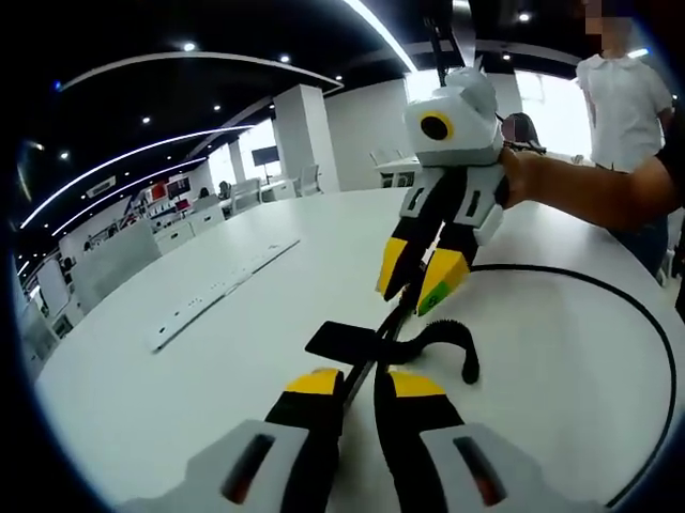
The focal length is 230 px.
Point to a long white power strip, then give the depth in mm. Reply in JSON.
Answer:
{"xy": [213, 299], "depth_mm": 257}

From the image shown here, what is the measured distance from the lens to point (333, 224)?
0.451 meters

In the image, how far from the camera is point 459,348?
139 millimetres

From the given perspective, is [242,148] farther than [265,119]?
Yes

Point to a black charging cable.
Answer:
(655, 321)

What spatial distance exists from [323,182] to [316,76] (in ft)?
7.069

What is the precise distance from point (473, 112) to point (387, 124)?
4.927 meters

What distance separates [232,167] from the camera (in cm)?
575.6

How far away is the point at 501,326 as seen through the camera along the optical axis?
0.145 meters

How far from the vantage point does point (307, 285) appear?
0.252 metres

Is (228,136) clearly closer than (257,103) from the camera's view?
No

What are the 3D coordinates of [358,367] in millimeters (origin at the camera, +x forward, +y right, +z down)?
(135, -1, 67)

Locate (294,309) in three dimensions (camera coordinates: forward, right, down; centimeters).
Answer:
(21.5, -6.4, 4.6)

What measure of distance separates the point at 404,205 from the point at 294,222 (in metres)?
0.401

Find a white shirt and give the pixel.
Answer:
[621,96]

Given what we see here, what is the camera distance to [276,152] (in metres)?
3.955

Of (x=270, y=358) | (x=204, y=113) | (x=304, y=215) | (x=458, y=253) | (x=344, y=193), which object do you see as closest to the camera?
(x=458, y=253)

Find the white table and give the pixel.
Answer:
(162, 407)

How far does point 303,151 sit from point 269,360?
4.391 metres

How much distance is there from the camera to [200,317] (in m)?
0.223

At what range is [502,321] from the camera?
15.0 cm

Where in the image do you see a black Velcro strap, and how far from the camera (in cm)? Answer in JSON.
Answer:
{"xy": [348, 343], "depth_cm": 16.3}
